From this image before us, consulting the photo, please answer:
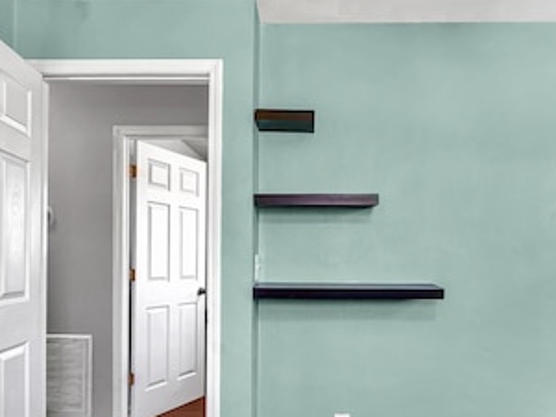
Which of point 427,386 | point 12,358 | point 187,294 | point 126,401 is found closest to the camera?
point 12,358

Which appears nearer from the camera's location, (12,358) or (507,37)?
(12,358)

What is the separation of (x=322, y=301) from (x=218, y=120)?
1.00 metres

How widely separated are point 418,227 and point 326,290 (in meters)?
0.62

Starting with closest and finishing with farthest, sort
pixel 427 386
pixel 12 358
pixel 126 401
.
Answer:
1. pixel 12 358
2. pixel 427 386
3. pixel 126 401

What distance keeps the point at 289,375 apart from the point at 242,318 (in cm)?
45

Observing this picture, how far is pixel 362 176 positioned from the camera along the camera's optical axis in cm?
266

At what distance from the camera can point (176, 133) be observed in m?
3.68

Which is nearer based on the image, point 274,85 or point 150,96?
point 274,85

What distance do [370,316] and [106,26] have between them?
1.85 meters

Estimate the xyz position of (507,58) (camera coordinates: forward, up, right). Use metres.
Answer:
(2.68, 0.75, 1.16)

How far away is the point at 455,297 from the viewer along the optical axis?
8.44 ft

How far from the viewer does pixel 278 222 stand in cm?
265

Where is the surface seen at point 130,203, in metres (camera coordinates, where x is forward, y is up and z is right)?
(3.74, 0.01, -1.03)

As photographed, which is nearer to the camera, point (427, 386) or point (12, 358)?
point (12, 358)

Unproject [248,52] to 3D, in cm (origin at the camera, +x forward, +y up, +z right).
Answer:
(249, 70, -13)

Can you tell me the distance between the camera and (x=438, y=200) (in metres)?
2.63

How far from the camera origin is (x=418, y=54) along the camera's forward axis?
8.87 feet

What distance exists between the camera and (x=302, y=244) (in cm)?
264

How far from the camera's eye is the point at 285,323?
259 centimetres

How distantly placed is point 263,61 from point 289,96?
0.73 ft

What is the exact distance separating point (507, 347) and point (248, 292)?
135 cm

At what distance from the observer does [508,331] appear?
8.33 ft
